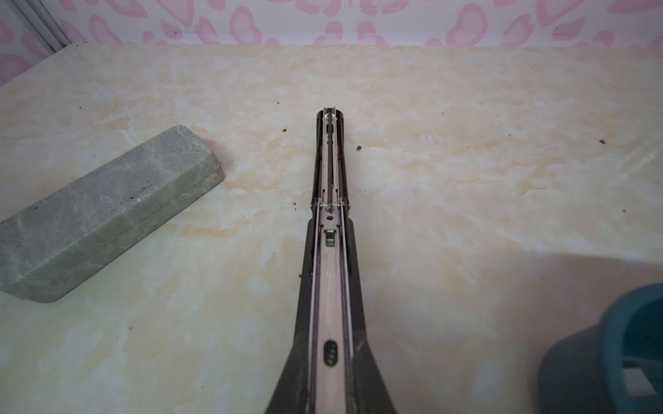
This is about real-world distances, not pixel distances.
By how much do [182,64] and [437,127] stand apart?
0.40 m

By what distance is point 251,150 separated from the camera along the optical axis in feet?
0.87

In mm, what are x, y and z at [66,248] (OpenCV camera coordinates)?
(-184, 27, 166)

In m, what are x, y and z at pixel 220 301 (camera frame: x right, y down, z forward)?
(-0.081, 0.064, 0.175)

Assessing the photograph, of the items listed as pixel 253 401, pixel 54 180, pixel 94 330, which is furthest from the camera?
pixel 54 180

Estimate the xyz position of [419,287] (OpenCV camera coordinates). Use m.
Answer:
(0.063, 0.054, 0.175)

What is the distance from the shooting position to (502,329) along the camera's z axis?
15.8 centimetres

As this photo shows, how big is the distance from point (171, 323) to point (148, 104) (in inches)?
11.66

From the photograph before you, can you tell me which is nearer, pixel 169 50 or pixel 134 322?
pixel 134 322

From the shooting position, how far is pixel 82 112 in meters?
0.32

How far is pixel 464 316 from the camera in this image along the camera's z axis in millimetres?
163

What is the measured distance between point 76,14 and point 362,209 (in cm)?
66.9

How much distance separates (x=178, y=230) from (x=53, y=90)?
372mm

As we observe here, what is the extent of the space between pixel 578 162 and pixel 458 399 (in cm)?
23.8

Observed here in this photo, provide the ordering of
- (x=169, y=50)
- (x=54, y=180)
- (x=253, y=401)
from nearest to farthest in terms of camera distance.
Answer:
1. (x=253, y=401)
2. (x=54, y=180)
3. (x=169, y=50)

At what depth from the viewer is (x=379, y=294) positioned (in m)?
0.17

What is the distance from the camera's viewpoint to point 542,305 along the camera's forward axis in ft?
0.54

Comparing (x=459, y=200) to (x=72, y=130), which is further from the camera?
(x=72, y=130)

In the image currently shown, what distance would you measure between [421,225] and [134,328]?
225mm

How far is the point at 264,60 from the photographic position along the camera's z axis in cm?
38.4

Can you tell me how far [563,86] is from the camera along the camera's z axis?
1.013 ft

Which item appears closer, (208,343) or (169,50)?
(208,343)

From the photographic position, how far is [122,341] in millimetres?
162
